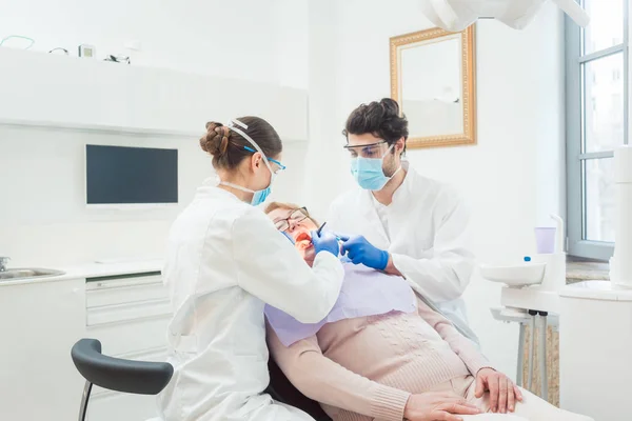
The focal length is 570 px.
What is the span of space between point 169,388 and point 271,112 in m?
2.74

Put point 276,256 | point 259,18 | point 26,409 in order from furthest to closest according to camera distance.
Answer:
1. point 259,18
2. point 26,409
3. point 276,256

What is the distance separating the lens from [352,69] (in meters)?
4.11

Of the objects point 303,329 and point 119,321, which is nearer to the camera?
point 303,329

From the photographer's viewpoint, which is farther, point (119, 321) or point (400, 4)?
point (400, 4)

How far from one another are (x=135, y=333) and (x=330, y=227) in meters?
1.46

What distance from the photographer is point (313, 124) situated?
13.6 feet

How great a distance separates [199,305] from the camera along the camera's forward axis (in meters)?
1.39

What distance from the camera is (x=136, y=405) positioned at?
311cm

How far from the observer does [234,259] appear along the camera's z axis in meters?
1.37

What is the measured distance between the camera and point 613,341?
5.12 ft

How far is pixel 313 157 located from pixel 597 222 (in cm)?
194

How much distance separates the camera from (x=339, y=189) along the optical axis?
13.9 ft

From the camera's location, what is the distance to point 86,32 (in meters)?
3.52

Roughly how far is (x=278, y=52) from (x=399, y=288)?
3.04m

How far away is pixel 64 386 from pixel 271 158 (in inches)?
75.5

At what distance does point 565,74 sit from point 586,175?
0.58 m

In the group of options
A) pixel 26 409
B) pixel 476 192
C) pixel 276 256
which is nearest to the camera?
pixel 276 256

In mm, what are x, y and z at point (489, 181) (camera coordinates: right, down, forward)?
(1007, -168, 3328)

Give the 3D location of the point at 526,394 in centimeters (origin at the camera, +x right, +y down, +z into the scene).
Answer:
(56, 49, 152)

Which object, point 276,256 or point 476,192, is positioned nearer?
point 276,256

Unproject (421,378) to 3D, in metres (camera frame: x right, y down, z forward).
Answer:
(0.28, 0.44, 1.50)

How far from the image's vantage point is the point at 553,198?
3.16 metres
